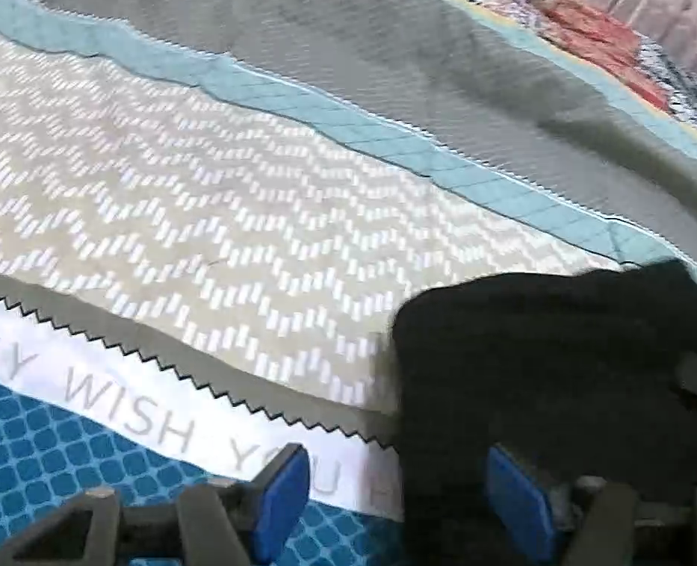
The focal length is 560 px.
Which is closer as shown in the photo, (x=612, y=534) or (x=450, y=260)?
(x=612, y=534)

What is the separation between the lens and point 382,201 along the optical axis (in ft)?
1.436

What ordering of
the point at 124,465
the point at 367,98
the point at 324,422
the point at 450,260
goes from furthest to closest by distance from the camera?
1. the point at 367,98
2. the point at 450,260
3. the point at 324,422
4. the point at 124,465

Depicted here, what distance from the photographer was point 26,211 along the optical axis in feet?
0.952

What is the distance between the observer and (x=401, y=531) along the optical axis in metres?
0.235

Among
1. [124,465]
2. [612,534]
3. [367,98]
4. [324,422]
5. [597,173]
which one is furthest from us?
[597,173]

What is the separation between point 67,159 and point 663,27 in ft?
4.968

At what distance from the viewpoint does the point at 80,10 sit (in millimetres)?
508

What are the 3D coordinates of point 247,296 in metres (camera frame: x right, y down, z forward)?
(-0.057, 0.007, 0.311)

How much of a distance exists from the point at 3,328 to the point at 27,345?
0.69 inches

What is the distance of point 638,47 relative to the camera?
1.046 metres

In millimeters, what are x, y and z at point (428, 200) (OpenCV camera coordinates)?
(67, -71, 469)

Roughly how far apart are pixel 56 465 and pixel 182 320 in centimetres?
10.4

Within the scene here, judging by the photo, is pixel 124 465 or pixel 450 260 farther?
pixel 450 260

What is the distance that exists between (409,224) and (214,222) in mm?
157

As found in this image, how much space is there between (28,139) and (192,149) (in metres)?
0.125

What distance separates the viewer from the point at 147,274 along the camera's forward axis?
29.4 cm

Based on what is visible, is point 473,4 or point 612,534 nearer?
point 612,534

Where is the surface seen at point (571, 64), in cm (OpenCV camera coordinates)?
(29.7, -30.7, 68.0)

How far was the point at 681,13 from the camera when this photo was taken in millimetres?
1195

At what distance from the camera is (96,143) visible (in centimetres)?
36.0

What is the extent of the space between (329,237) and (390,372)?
111 millimetres

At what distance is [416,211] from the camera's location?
44.7cm
